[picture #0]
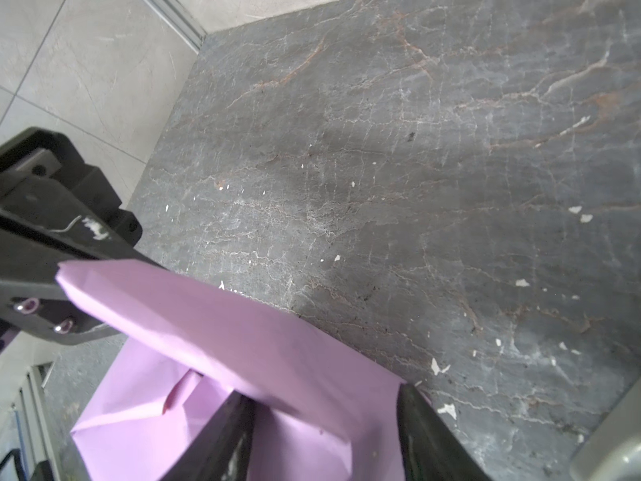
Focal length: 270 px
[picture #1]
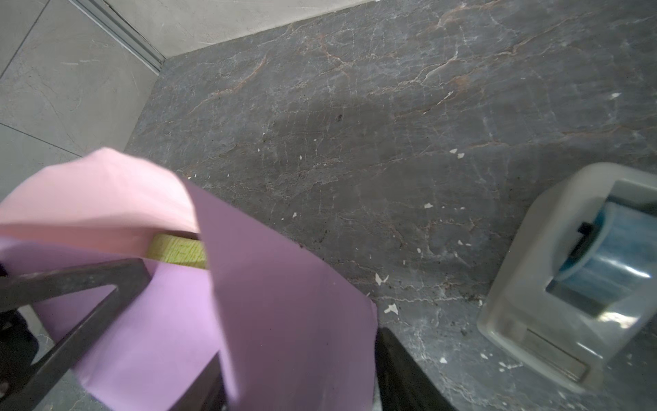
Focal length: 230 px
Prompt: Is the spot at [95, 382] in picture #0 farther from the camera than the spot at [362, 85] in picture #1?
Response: Yes

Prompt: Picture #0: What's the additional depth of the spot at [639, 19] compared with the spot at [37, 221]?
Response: About 6.0 centimetres

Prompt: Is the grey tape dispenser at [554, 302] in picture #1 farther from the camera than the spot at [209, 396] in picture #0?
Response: Yes

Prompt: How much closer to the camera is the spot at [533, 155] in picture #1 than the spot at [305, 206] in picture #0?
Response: 10.1 centimetres

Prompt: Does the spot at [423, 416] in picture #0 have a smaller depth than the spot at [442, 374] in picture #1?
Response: Yes

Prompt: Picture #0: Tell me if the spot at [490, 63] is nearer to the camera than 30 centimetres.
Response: Yes

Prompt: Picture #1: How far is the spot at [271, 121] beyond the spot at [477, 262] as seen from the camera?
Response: About 14.9 centimetres

